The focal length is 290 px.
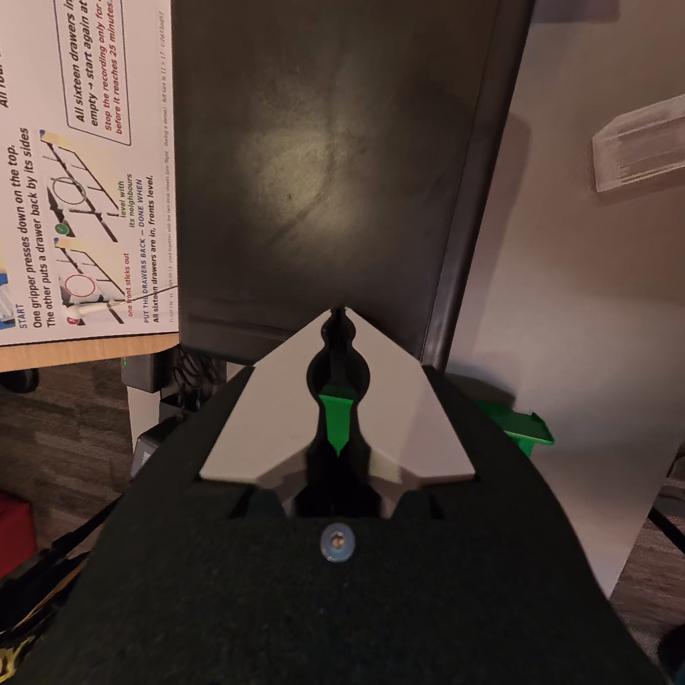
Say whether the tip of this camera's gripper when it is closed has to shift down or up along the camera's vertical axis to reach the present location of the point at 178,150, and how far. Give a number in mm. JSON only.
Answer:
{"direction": "up", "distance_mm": 88}

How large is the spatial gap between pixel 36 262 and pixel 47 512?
235.8 cm

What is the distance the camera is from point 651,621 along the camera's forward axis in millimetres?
1067

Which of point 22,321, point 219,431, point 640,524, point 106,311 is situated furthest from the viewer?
point 640,524

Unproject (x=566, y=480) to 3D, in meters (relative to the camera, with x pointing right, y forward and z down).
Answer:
(0.286, 0.366, 0.175)

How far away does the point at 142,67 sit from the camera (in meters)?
0.204

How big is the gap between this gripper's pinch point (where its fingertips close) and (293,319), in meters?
0.030

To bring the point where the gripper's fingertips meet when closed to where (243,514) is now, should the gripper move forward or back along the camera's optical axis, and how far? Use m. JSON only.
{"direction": "back", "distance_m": 0.094}

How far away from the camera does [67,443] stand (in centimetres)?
149.4

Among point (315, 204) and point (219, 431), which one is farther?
point (315, 204)

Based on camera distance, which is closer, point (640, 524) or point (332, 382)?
point (332, 382)

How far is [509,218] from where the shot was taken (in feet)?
1.022

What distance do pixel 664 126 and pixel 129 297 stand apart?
504 mm

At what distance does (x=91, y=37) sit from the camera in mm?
184

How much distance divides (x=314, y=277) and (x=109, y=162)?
185 millimetres

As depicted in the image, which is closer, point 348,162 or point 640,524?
point 348,162

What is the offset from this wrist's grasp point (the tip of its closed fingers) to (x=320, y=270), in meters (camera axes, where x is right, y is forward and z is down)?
(-0.012, 0.001, -0.024)

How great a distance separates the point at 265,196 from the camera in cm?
15.0

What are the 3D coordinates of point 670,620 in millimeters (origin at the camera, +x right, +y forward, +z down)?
(1202, 1053, 1019)

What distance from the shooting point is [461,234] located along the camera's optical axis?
0.136m

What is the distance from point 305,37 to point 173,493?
182mm

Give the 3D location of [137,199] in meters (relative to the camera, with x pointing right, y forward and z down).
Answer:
(-0.158, 0.221, -0.110)

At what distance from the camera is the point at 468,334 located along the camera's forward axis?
1.144 feet

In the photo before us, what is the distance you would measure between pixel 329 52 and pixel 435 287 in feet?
0.376

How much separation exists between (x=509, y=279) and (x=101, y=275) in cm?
38.8

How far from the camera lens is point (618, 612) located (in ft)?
3.548

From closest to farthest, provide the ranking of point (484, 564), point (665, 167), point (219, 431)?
point (484, 564) < point (219, 431) < point (665, 167)
